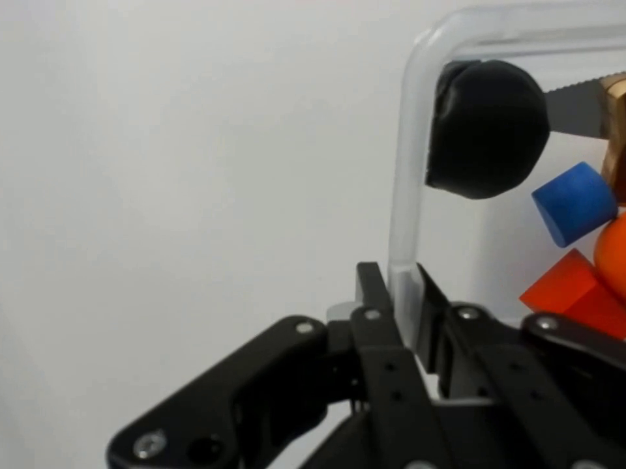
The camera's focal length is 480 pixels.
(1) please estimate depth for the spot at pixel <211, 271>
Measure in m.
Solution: I'd say 0.408 metres.
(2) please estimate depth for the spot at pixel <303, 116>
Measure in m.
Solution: I'd say 0.329 metres.
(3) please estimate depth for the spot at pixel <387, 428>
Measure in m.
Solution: I'd say 0.078 metres.
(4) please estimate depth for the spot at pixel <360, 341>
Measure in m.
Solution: I'd say 0.114 metres.
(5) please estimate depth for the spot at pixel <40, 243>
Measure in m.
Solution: I'd say 0.452 metres.
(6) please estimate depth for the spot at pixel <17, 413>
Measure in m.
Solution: I'd say 0.585 metres.
